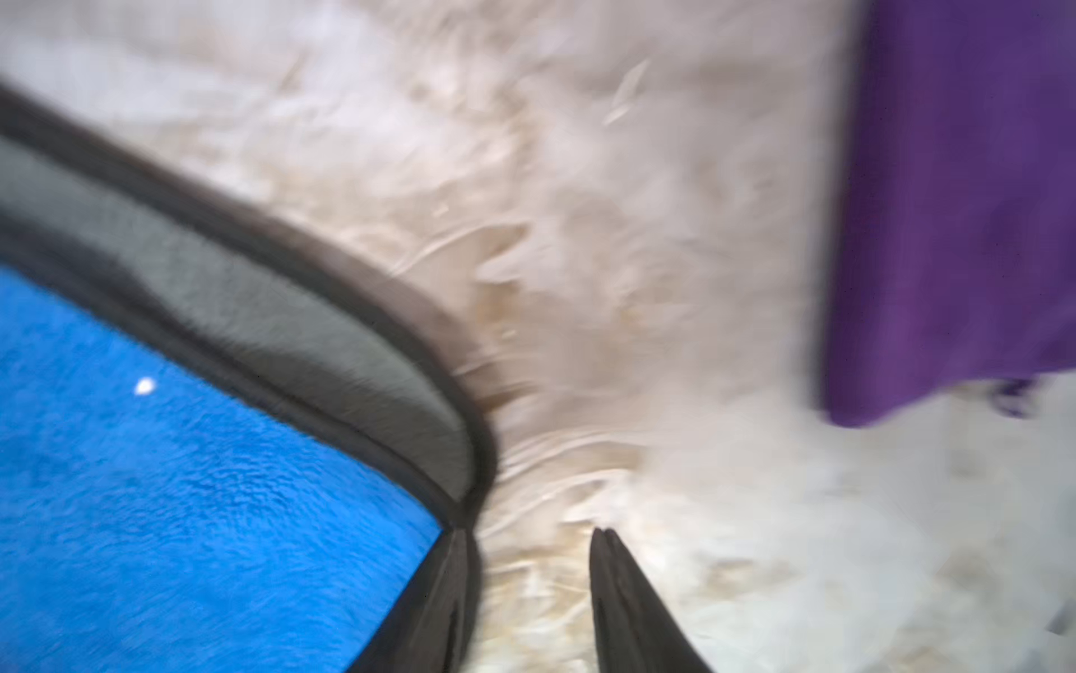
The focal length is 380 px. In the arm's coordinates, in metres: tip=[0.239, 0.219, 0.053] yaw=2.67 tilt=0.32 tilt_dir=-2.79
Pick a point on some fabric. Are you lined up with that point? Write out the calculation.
Fabric: at (954, 284)
Spot straight below the gripper: (507, 459)
Gap right in the image ≈ 0.184 m
Gap up in the image ≈ 0.056 m
Image right, in the arm's axes = (cos(yaw), sin(yaw)) = (cos(2.67), sin(2.67)) = (-0.891, 0.454)
Image up, in the arm's axes = (-sin(yaw), cos(yaw)) = (-0.454, -0.891)
Move = gap right × image right + gap up × image up = 0.184 × (-0.891, 0.454) + 0.056 × (-0.454, -0.891) = (-0.189, 0.034) m
Goal = tip + move = (0.239, 0.219) + (-0.189, 0.034) = (0.050, 0.253) m
Length of the move = √((-0.189)² + 0.034²) = 0.192 m
Lined up (within 0.02 m)? 0.192 ≥ 0.02, so no
